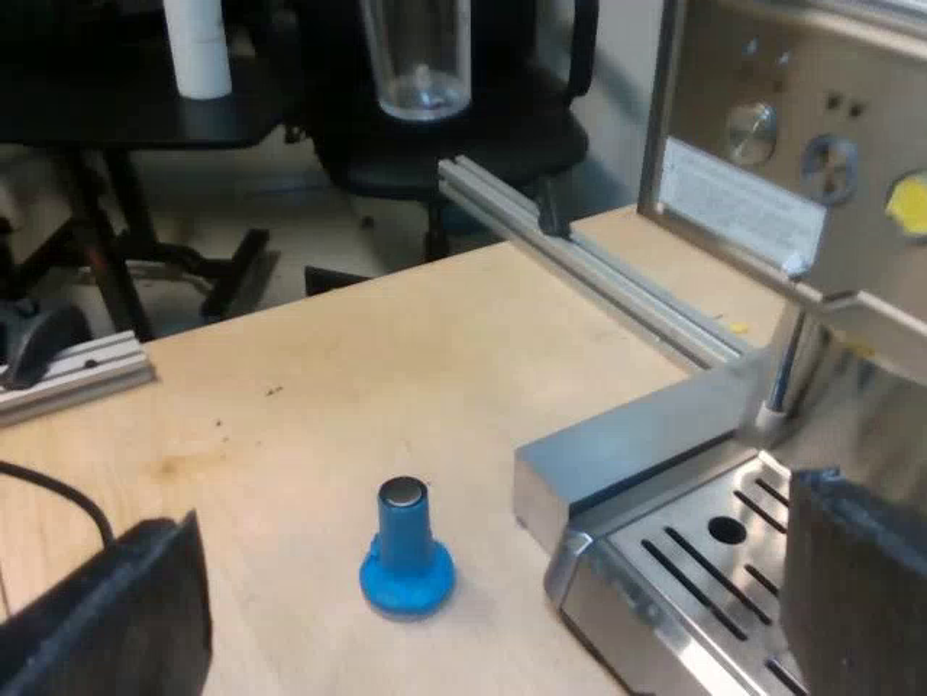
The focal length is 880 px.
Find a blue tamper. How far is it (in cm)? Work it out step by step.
Pixel: (407, 572)
Edge pixels: (372, 539), (449, 557)
Apparent span = sqrt((449 - 372)**2 + (557 - 539)**2) = 79 px
Real span ~ 4.4 cm
Depth = focal length * real span / apparent span = 880 * 4.4 / 79 = 49.0 cm
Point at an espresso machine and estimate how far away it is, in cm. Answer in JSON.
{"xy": [729, 521], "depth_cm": 44.3}
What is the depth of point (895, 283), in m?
0.251
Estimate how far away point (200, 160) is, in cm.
269.4
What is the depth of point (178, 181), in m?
2.574
